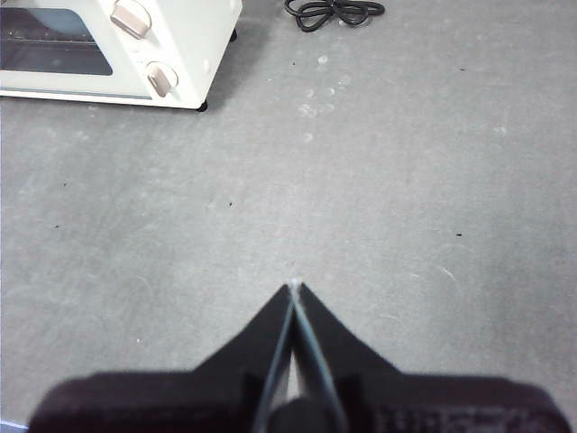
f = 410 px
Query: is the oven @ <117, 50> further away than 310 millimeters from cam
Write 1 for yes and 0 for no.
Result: 1
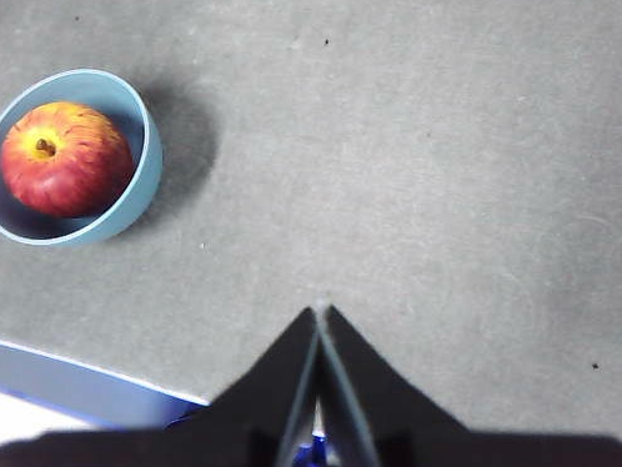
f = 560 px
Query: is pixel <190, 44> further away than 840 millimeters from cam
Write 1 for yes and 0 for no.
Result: 0
